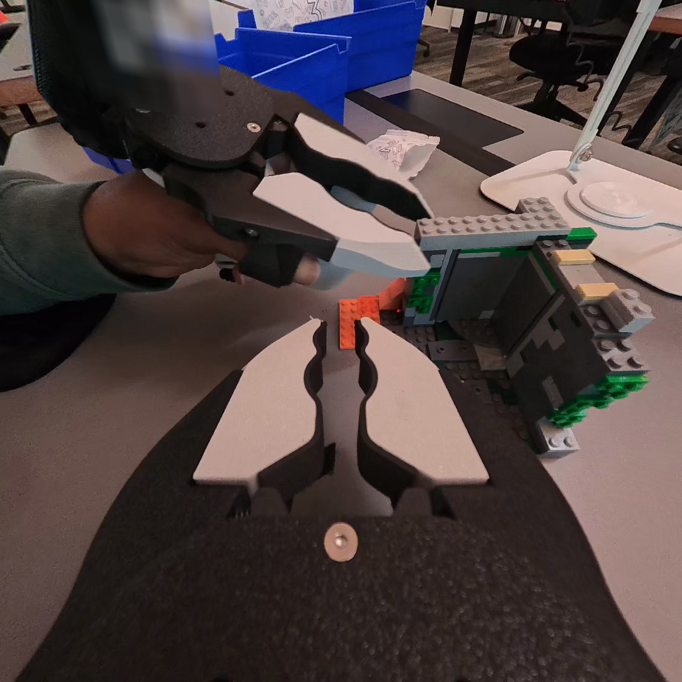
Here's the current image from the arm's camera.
Of the two, the point at [4, 19] and the point at [299, 118], the farther is the point at [4, 19].
Of the point at [15, 624] and the point at [444, 672], the lower depth value goes to the point at [444, 672].
The distance between the lens and the point at [672, 398] is 18 cm.
